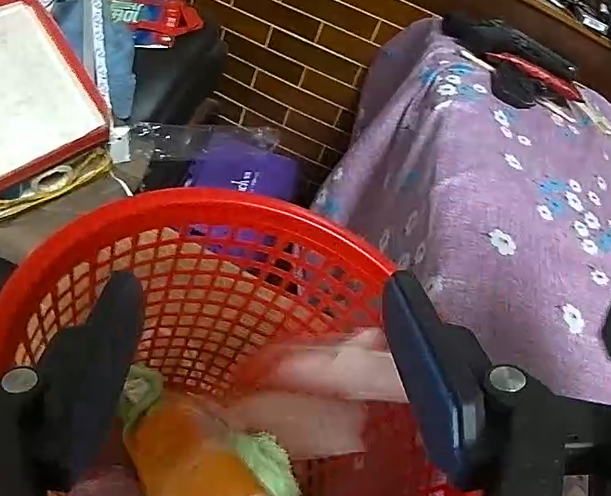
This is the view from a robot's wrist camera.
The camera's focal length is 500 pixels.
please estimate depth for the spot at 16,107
53.8 centimetres
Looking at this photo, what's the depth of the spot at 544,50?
61.6 centimetres
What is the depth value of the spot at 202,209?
22.8 centimetres
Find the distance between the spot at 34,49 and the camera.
57.7 centimetres
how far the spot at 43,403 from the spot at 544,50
72.9 centimetres
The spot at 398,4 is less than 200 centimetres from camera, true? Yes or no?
yes
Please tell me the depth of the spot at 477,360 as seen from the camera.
9.1 centimetres
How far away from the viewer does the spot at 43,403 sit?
7.5 centimetres
